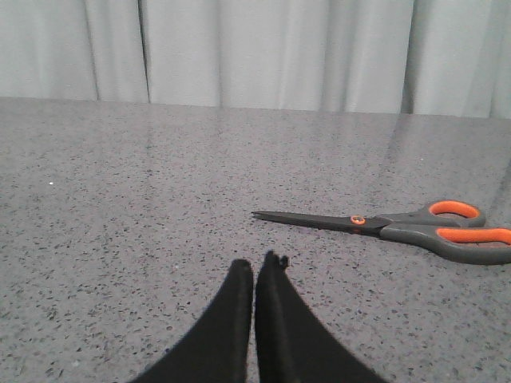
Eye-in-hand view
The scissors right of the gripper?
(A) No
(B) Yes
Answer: (B)
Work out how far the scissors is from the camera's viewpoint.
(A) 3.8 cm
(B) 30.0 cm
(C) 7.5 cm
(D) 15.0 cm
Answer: (B)
